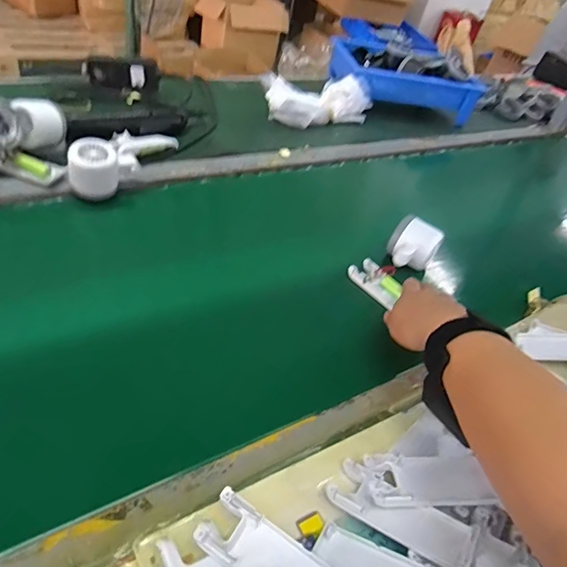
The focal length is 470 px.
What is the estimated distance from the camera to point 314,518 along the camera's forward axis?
13.97 inches

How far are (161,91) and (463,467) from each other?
77.7 cm

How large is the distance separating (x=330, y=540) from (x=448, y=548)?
81mm

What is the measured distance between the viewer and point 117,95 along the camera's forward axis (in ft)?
2.661

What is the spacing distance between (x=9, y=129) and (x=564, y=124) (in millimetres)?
1203

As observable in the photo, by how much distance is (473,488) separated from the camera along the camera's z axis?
370 millimetres

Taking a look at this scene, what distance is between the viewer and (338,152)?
32.76 inches

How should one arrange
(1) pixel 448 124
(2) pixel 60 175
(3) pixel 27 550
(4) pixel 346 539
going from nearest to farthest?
(3) pixel 27 550
(4) pixel 346 539
(2) pixel 60 175
(1) pixel 448 124

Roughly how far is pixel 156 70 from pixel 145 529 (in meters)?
0.747

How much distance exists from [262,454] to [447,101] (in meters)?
0.926

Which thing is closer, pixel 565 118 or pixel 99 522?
pixel 99 522

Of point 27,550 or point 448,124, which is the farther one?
point 448,124

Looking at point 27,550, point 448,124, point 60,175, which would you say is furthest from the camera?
point 448,124

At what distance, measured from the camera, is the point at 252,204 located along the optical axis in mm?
691

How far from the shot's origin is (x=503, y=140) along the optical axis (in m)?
1.045

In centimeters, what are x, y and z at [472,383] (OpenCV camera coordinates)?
(12.7, 6.7, 31.9)

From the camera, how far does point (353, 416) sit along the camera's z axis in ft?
1.405

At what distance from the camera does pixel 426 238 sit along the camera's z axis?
60.4 centimetres

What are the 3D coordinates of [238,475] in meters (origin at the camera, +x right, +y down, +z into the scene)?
(-0.035, 0.149, 0.370)

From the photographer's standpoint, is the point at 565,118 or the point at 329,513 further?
the point at 565,118

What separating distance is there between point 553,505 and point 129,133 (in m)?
0.683

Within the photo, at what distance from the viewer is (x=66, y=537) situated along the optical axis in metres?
0.320

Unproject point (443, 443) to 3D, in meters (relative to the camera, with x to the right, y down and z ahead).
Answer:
(0.136, 0.136, 0.404)
